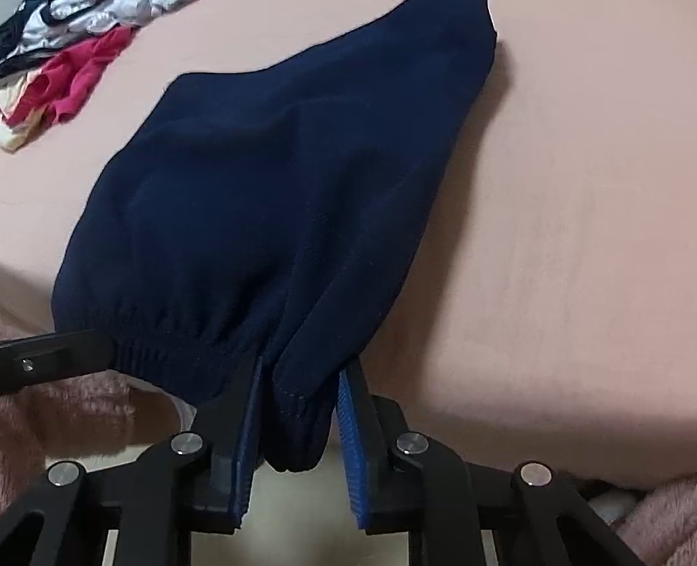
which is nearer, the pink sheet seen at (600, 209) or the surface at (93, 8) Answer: pink sheet seen at (600, 209)
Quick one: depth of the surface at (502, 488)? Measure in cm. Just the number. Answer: 7.5
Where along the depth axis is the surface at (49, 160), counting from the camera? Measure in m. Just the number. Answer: 0.357
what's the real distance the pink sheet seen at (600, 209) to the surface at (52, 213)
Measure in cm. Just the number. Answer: 41.5
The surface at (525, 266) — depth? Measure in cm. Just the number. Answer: 16.8
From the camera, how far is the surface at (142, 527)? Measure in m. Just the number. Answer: 0.055
